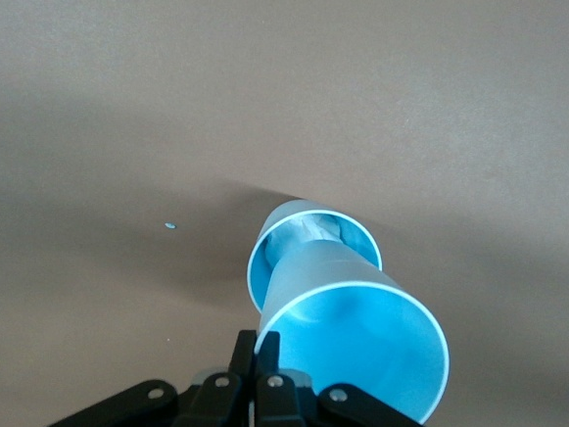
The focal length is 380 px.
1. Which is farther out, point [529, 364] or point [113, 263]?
Point [529, 364], by depth.
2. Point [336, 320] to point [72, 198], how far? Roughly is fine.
That's roughly 8 inches.
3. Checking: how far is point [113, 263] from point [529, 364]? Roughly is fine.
Close to 14 inches.
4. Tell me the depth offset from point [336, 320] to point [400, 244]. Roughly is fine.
Point [400, 244] is 3 inches farther back.
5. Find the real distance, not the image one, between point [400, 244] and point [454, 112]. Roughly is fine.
Straight line: 4 inches.
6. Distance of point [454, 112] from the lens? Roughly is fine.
Point [454, 112] sits about 11 inches away.
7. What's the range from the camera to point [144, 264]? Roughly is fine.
It's roughly 11 inches from the lens.
